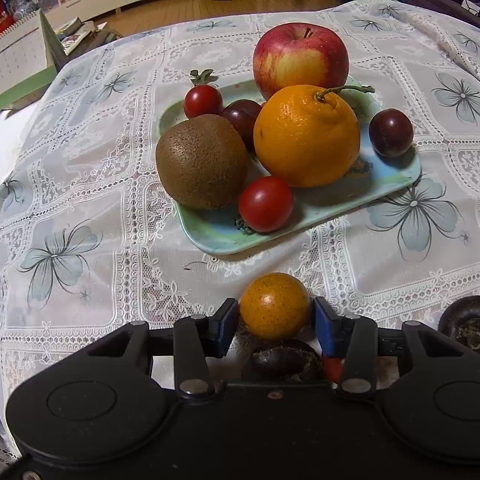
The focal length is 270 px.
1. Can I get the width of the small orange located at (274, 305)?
Roughly 1.4 inches.
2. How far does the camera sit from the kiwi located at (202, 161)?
Roughly 5.9 inches.
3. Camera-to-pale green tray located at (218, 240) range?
Roughly 6.7 inches.
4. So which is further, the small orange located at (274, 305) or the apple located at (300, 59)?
The apple.
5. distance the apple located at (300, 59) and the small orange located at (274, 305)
Roughly 6.3 inches.
